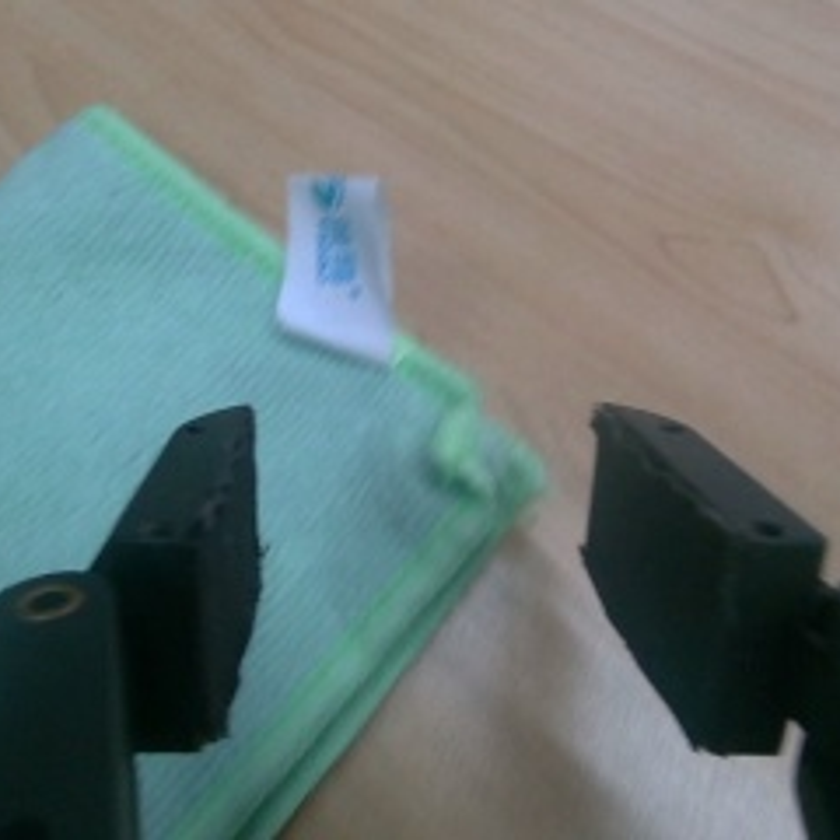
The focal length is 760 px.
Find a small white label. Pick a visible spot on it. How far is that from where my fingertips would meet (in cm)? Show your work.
Where the fingertips would meet: pixel (419, 463), depth ≈ 11.2 cm
Small white label: pixel (337, 271), depth ≈ 15.8 cm
Ahead = object depth - fingertip depth = 15.8 - 11.2 = 4.6 cm
Right of the fingertips ≈ -1.3 cm
Down from the fingertips ≈ -3.7 cm
Distance = sqrt(ahead^2 + right^2 + down^2) = sqrt(4.6^2 + (-1.3)^2 + (-3.7)^2) = 6.0 cm
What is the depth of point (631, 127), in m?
0.17
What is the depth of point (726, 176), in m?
0.17
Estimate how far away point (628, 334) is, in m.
0.15
